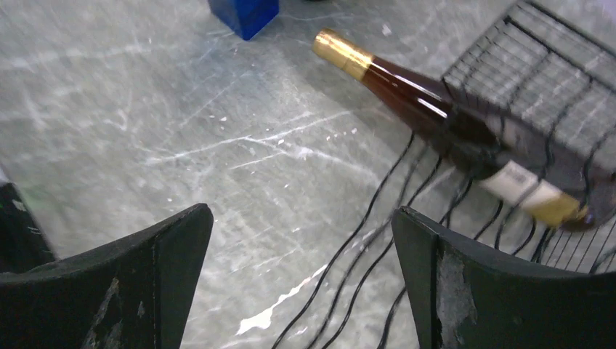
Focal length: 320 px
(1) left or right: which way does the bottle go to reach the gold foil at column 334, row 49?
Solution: left
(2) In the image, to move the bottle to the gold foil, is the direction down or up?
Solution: up
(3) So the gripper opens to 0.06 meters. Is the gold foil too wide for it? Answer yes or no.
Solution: no
